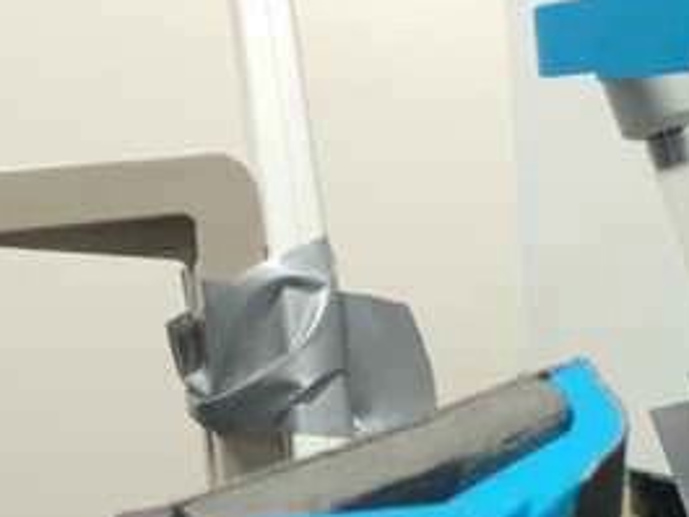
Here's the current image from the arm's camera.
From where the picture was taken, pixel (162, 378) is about 111.3 centimeters away.
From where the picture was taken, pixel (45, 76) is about 103.9 centimeters away.
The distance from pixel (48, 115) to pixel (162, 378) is 26.8 centimeters.
